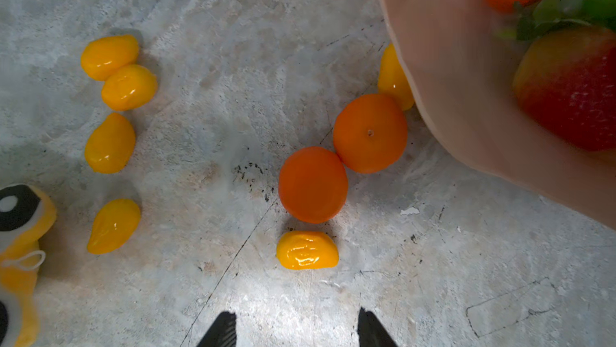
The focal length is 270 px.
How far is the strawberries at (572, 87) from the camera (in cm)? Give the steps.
Physical span ≈ 5.6 cm
Endpoints: (561, 30), (584, 149)
Apparent span = √((584 - 561)² + (149 - 30)²) = 121 px
Distance from the camera = focal length · physical span / apparent span = 270 · 5.6 / 121 = 12.5 cm
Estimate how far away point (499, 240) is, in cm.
17.3
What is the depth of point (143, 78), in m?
0.18
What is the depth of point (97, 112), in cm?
20.3
